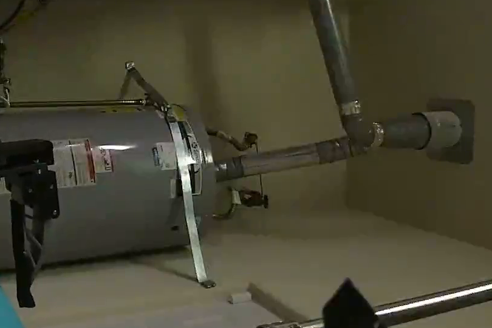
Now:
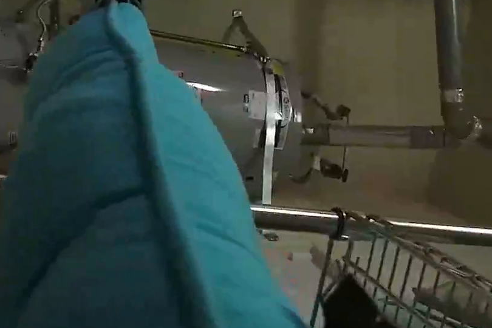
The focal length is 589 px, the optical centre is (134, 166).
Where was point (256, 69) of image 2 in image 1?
[158, 120]
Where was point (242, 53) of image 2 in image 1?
[142, 105]
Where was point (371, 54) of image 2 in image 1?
[265, 79]
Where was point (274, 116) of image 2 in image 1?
[186, 161]
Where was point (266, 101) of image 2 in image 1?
[174, 149]
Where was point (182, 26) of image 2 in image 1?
[78, 91]
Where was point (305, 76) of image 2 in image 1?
[207, 115]
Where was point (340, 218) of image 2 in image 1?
out of view
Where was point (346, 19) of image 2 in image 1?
[235, 50]
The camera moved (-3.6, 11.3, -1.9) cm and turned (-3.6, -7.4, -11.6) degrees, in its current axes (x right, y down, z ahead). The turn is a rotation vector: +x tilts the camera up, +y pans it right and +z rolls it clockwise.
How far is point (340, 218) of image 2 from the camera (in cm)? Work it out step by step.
In image 1: out of view, so can't triangulate
Estimated depth ≈ 58.4 cm
